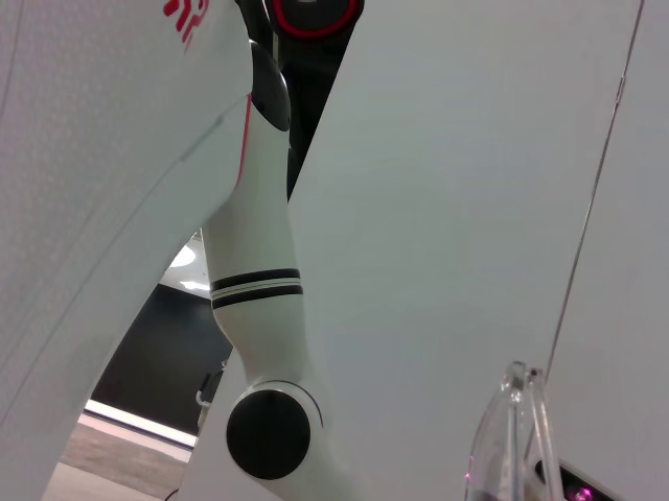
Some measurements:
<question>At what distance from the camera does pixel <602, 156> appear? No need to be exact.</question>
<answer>28 inches</answer>
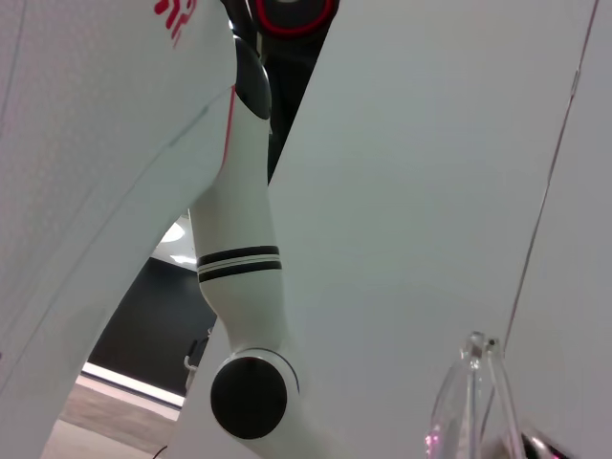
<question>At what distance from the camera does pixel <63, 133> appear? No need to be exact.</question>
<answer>8 inches</answer>
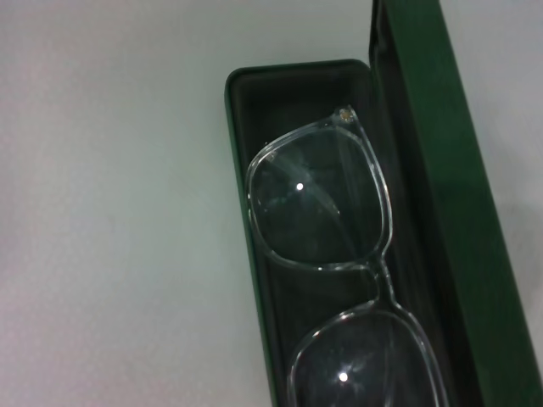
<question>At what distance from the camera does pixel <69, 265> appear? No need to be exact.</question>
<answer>7 inches</answer>
